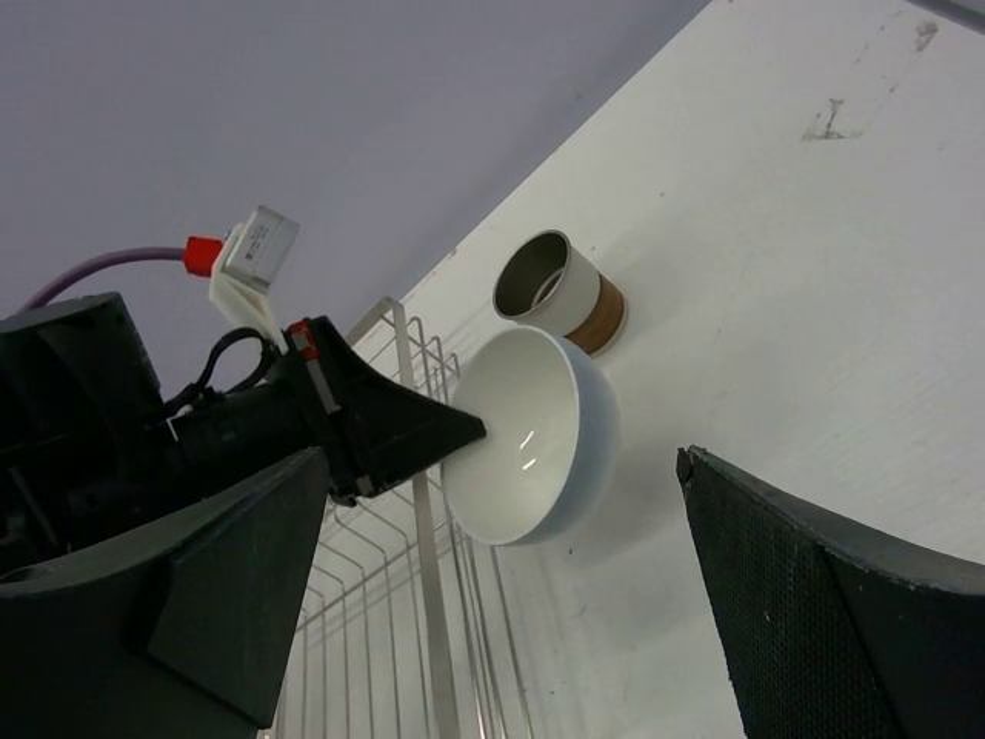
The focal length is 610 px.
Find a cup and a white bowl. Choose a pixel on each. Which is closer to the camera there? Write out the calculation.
Cup: pixel (593, 316), depth ≈ 45.5 cm
White bowl: pixel (517, 485), depth ≈ 34.8 cm
Comparison: 34.8 < 45.5
Closer to the camera: white bowl
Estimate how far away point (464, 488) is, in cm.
35.1
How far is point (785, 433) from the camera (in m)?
0.349
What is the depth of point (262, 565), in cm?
11.2
